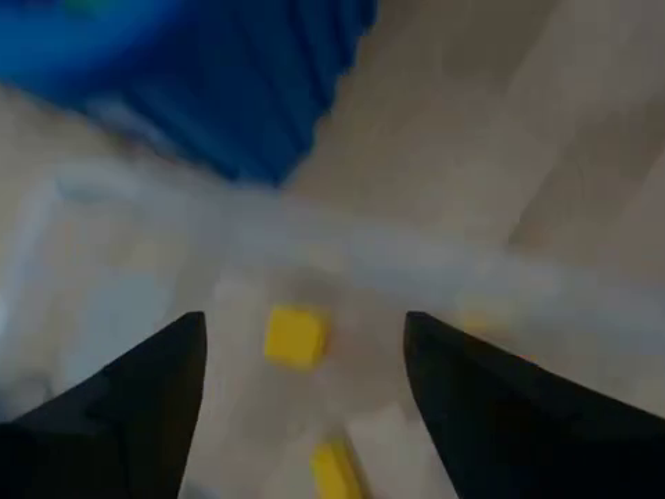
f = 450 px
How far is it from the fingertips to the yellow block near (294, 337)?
approx 6.5 in
